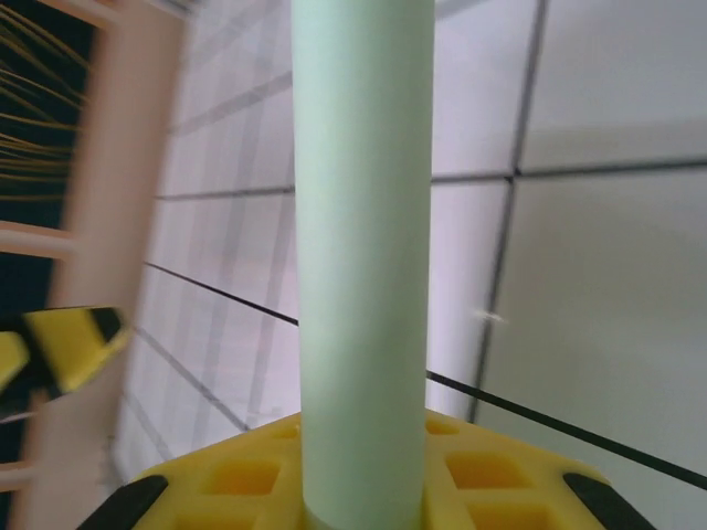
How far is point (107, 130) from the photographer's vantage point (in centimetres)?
66.0

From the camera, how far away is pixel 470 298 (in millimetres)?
207

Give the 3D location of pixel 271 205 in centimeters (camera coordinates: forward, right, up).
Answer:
(37.7, -7.1, 5.5)

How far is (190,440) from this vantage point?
0.447 metres

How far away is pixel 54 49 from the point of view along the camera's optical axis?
614mm

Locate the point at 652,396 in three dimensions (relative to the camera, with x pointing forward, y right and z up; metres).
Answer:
(0.145, 0.100, -0.043)

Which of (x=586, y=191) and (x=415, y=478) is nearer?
(x=415, y=478)

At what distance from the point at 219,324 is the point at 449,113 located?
0.990ft

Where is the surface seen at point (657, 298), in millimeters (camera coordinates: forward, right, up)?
(147, 104, -10)

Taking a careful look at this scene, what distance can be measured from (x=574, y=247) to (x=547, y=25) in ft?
0.339

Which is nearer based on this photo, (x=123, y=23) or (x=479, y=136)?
(x=479, y=136)

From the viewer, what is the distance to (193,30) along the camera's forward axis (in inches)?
25.67

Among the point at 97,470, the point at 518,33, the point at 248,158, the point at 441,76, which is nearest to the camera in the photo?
the point at 518,33

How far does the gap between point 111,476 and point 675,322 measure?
2.489 feet

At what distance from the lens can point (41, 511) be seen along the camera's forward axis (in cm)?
66.6

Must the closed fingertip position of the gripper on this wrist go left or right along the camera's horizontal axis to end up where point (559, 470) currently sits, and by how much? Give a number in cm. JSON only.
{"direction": "right", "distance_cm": 2.8}

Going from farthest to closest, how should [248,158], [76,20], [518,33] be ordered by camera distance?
1. [76,20]
2. [248,158]
3. [518,33]

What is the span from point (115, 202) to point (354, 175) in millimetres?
737

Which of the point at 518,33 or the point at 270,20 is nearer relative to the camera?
the point at 518,33

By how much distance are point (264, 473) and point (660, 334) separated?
141 mm

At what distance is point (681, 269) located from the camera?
0.471 feet

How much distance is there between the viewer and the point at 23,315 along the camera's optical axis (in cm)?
28.1

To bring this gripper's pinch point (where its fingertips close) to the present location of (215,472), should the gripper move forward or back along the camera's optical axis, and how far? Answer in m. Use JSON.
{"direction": "back", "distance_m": 0.025}

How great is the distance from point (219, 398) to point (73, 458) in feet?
1.489

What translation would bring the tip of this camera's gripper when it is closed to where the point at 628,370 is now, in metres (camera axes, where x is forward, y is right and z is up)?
(0.059, 0.094, -0.001)

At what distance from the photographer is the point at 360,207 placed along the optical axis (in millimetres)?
46

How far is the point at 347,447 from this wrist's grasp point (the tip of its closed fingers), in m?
0.046
